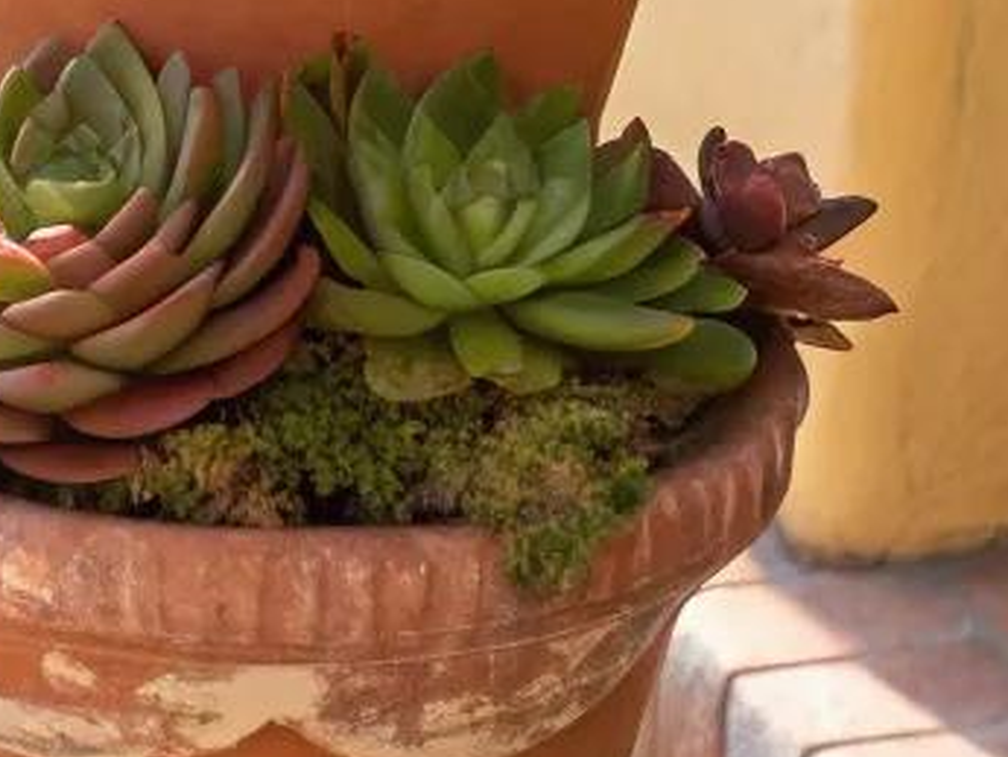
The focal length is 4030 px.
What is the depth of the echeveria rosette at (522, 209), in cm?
156.7
